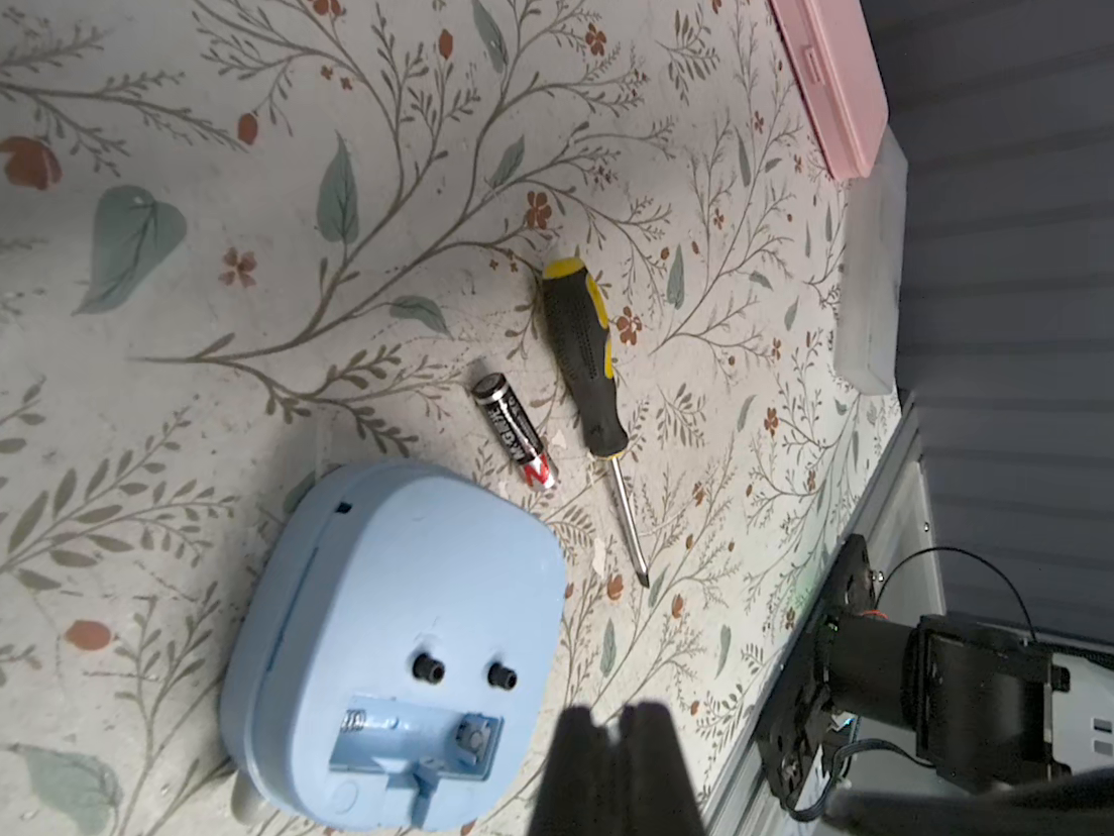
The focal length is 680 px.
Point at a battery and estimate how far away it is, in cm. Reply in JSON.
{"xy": [494, 395], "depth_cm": 24.6}
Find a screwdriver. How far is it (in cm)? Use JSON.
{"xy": [575, 302], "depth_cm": 26.4}
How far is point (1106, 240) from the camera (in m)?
0.554
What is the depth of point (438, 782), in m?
0.189
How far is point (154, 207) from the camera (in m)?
0.173
